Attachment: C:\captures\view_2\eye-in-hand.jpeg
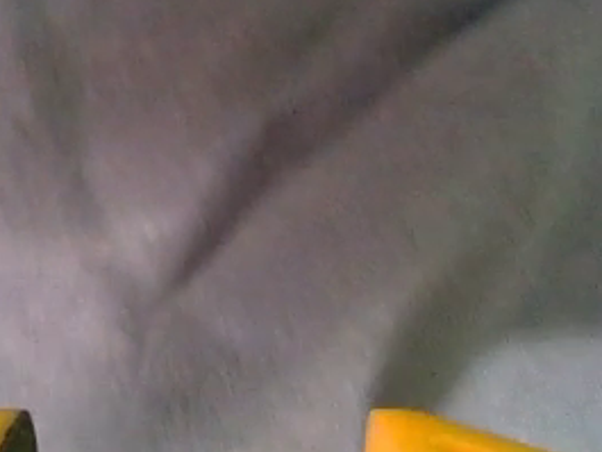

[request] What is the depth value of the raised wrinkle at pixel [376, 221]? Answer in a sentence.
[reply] Looking through the camera, the raised wrinkle at pixel [376, 221] is about 10.9 centimeters away.
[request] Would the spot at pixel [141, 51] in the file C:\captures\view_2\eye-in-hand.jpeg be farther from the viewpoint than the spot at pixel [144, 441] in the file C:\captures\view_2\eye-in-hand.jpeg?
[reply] no
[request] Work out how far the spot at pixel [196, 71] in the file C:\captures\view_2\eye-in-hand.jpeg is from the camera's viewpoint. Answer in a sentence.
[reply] Looking through the camera, the spot at pixel [196, 71] in the file C:\captures\view_2\eye-in-hand.jpeg is about 10.2 centimeters away.
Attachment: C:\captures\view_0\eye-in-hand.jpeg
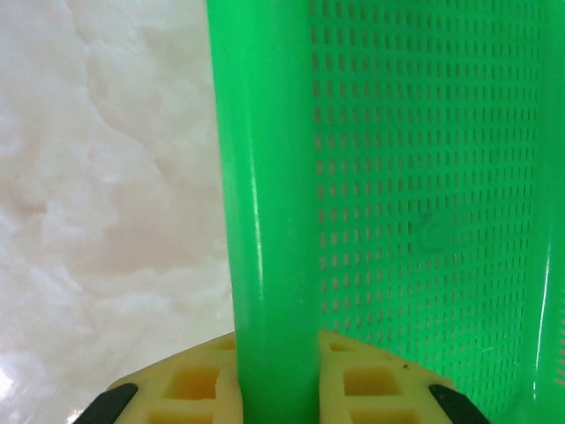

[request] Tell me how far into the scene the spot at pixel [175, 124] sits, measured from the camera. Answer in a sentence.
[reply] The range from the camera to the spot at pixel [175, 124] is 15.2 centimeters.
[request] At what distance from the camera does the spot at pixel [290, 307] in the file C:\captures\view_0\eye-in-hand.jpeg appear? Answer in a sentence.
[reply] The spot at pixel [290, 307] in the file C:\captures\view_0\eye-in-hand.jpeg lies at roughly 6.1 centimeters from the camera.
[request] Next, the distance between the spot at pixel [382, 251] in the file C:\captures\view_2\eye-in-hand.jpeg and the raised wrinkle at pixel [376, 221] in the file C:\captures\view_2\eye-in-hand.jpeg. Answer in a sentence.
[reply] The actual distance between the spot at pixel [382, 251] in the file C:\captures\view_2\eye-in-hand.jpeg and the raised wrinkle at pixel [376, 221] in the file C:\captures\view_2\eye-in-hand.jpeg is close to 0.4 centimeters.
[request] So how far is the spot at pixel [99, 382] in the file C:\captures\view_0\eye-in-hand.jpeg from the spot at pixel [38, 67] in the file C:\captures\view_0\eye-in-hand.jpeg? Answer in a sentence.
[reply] The segment joining the spot at pixel [99, 382] in the file C:\captures\view_0\eye-in-hand.jpeg and the spot at pixel [38, 67] in the file C:\captures\view_0\eye-in-hand.jpeg has a length of 13.5 centimeters.
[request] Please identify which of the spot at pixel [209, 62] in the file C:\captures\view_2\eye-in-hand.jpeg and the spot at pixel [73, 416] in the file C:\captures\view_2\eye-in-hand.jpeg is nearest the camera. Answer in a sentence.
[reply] Looking at the spot at pixel [209, 62] in the file C:\captures\view_2\eye-in-hand.jpeg and the spot at pixel [73, 416] in the file C:\captures\view_2\eye-in-hand.jpeg, what sits nearer the lens is the spot at pixel [209, 62] in the file C:\captures\view_2\eye-in-hand.jpeg.
